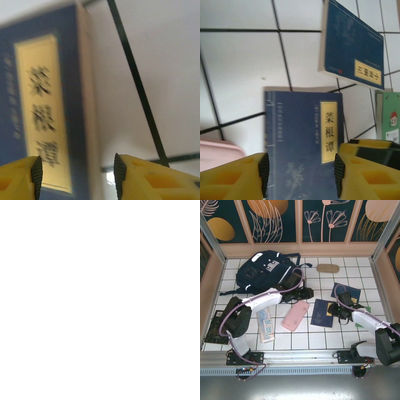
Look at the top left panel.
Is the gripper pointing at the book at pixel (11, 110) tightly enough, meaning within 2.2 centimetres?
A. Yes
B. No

B

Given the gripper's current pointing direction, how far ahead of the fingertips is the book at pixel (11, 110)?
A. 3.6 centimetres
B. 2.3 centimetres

A

